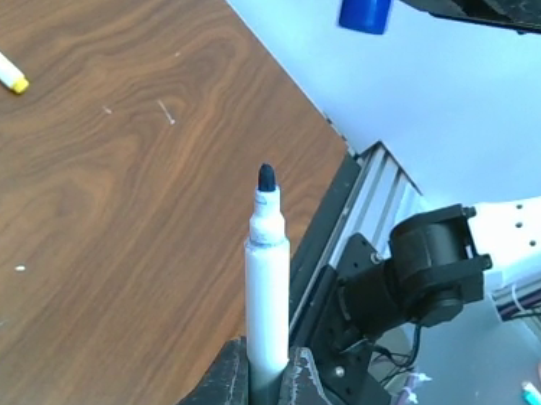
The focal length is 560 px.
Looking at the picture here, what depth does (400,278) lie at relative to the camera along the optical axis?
471mm

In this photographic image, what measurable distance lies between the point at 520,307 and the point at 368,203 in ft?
0.977

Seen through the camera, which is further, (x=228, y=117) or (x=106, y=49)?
(x=228, y=117)

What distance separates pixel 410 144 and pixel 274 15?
243 millimetres

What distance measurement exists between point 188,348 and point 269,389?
297mm

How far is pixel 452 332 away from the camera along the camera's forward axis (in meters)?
0.672

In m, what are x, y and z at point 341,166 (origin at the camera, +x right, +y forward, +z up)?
(0.087, 0.691, 0.043)

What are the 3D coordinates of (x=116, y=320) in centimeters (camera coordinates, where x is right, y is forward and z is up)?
(-10.4, 37.7, -8.0)

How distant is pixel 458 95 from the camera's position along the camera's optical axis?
0.707m

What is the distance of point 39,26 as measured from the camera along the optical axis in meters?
0.462

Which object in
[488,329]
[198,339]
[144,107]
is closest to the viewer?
[198,339]

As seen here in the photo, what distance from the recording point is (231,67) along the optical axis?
2.057ft

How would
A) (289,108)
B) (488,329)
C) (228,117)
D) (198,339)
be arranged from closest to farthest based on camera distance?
(198,339)
(228,117)
(289,108)
(488,329)

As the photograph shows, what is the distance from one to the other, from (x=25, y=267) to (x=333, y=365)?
0.885 ft

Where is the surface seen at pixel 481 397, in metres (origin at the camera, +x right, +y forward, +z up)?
(0.255, 0.647, -0.235)

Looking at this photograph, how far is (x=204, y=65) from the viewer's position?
591 mm

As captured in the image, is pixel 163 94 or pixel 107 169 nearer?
pixel 107 169

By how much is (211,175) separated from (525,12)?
40.4 cm

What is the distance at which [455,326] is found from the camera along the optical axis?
0.683 meters

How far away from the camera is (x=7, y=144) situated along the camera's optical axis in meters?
0.389

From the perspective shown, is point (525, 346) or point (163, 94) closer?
point (163, 94)

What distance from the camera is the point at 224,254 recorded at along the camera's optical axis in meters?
0.479

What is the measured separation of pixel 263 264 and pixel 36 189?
0.317 m
